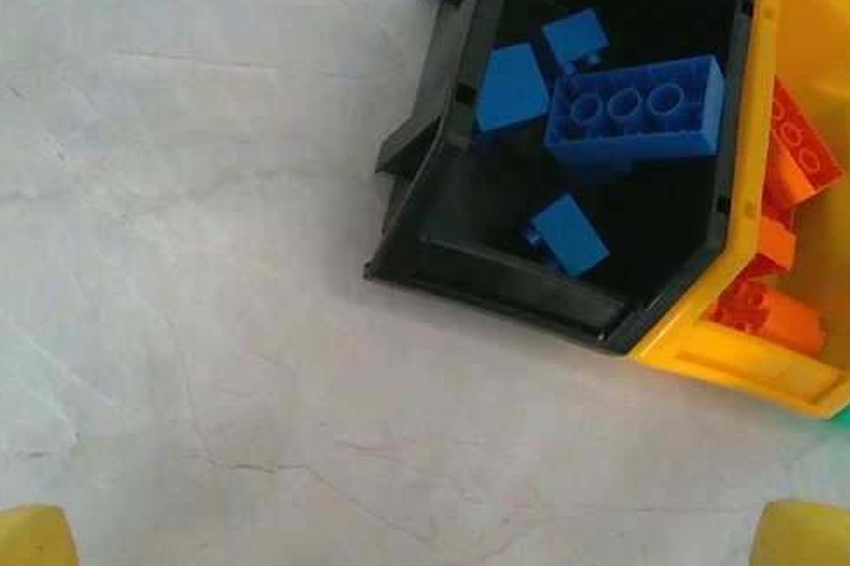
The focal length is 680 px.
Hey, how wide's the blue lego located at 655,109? 3.7 cm
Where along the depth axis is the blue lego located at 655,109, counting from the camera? 25.9 cm
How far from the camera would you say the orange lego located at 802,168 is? 33.2 cm
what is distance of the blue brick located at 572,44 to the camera 29.7 cm
